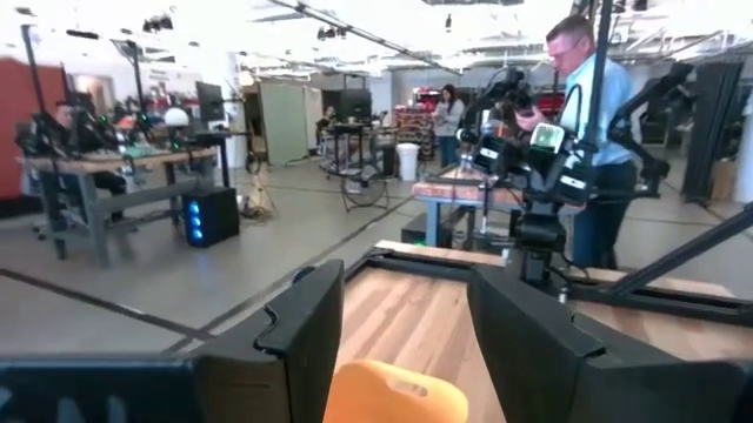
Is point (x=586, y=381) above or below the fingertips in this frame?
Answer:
In the frame, point (x=586, y=381) is below the fingertips.
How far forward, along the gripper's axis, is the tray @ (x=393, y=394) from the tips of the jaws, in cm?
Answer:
Still 22.6 cm.
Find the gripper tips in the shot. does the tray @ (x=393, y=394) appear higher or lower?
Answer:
The tray @ (x=393, y=394) is lower in the shot.
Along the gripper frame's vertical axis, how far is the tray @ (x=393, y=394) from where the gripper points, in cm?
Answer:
Move 27.0 cm down.
